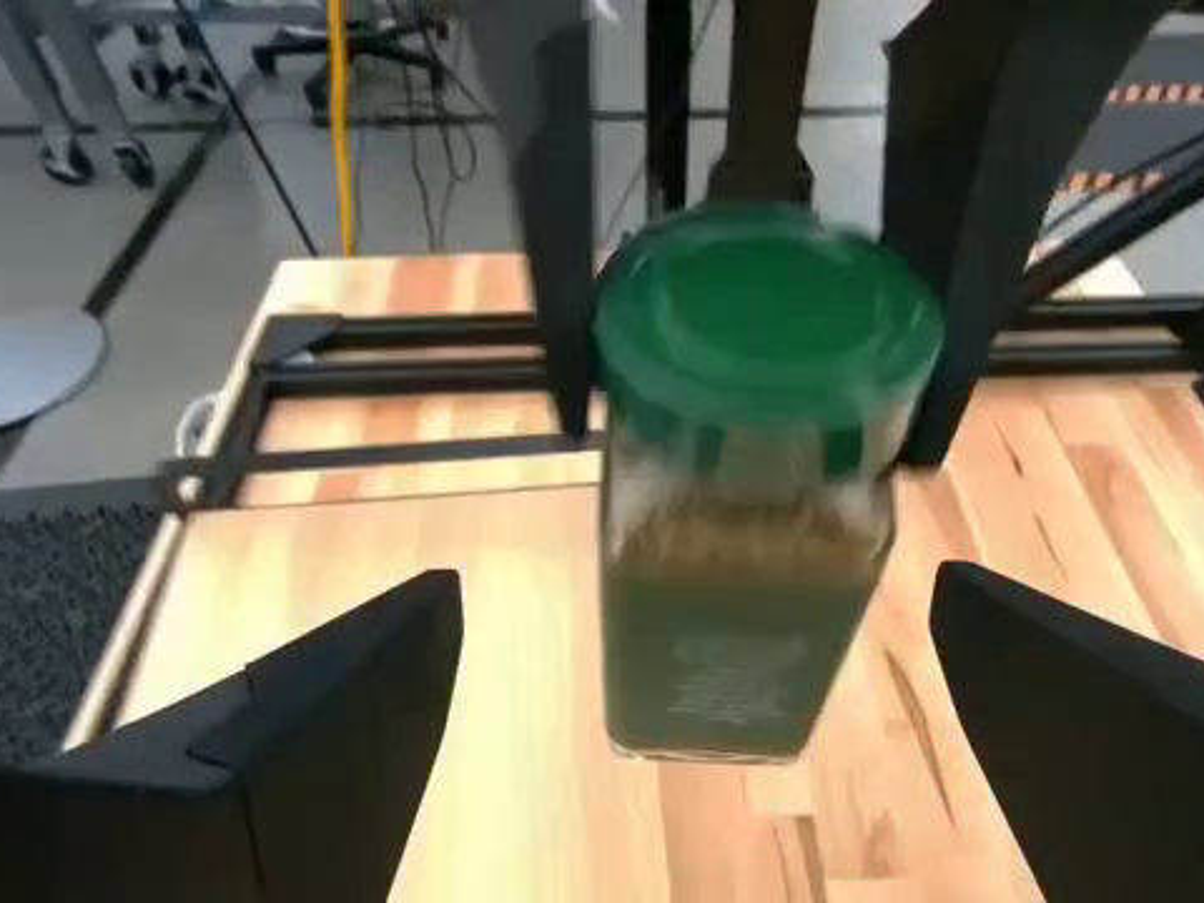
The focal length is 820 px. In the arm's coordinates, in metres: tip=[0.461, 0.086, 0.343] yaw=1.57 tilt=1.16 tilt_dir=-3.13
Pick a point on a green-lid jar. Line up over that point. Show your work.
Green-lid jar: pixel (753, 477)
Spot straight below the gripper: (708, 602)
Error right in the picture ≈ 0.005 m
Error up in the picture ≈ 0.005 m
Picture right, in the arm's axes = (cos(yaw), sin(yaw)) = (cos(1.57), sin(1.57)) = (0.001, 1.000)
Picture up, in the arm's axes = (-sin(yaw), cos(yaw)) = (-1.000, 0.001)
Move = error right × picture right + error up × picture up = 0.005 × (0.001, 1.000) + 0.005 × (-1.000, 0.001) = (-0.005, 0.005) m
Target = tip + move = (0.461, 0.086) + (-0.005, 0.005) = (0.456, 0.091) m
Length of the move = √((-0.005)² + 0.005²) = 0.007 m
Lined up before the move (within 0.02 m)? 0.007 < 0.02, so yes
